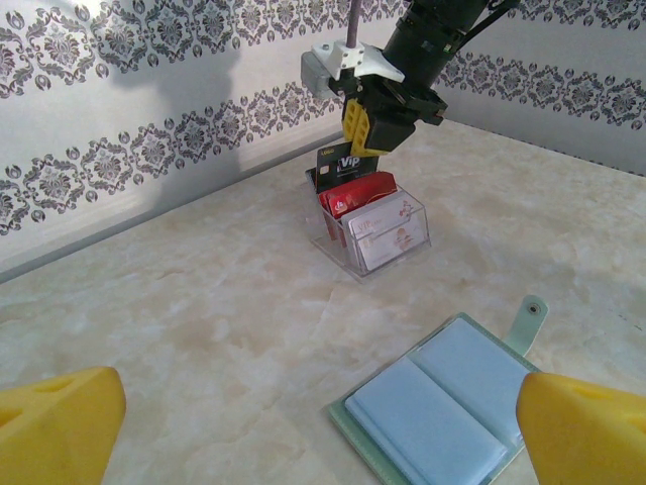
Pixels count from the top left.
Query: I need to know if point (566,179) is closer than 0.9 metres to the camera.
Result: yes
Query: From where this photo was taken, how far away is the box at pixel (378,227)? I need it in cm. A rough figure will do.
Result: 42 centimetres
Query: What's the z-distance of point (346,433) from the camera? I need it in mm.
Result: 280 millimetres
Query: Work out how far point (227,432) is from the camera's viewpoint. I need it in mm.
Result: 290 millimetres
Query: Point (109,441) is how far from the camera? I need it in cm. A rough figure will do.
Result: 9 centimetres
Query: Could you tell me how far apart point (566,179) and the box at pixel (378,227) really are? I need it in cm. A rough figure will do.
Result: 35 centimetres
